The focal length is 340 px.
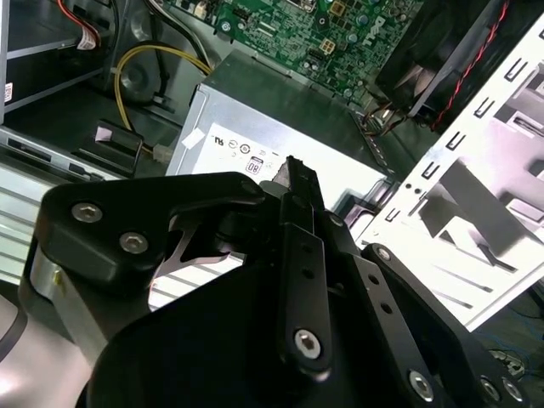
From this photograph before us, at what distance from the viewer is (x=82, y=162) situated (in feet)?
0.713

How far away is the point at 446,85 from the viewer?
0.190m

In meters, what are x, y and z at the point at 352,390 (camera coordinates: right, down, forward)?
(0.017, 0.039, 0.068)

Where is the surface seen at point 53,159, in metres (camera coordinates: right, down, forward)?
(-0.141, -0.027, 0.216)

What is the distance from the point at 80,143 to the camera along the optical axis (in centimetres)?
24.4

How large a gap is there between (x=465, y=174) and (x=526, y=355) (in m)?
2.118

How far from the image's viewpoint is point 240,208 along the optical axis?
11.0cm

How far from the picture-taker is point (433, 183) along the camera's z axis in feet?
0.683

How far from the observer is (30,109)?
0.253 m

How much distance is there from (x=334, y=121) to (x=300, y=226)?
19.0cm

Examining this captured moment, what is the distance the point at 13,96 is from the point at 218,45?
179 millimetres

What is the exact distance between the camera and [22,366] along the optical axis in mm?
379

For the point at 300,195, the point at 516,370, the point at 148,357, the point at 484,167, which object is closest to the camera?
the point at 148,357

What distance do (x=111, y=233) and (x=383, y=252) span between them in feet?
0.292

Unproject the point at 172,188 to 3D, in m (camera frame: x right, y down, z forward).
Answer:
(-0.029, -0.004, 0.099)

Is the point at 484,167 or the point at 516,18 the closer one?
the point at 516,18

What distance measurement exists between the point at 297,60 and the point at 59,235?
0.966ft

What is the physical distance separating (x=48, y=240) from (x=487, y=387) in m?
0.105

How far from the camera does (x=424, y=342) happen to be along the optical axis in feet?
0.308

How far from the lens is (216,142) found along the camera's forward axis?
21.5 cm

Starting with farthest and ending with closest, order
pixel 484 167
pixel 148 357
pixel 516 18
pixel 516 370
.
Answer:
pixel 516 370, pixel 484 167, pixel 516 18, pixel 148 357

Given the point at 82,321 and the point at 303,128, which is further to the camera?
the point at 303,128
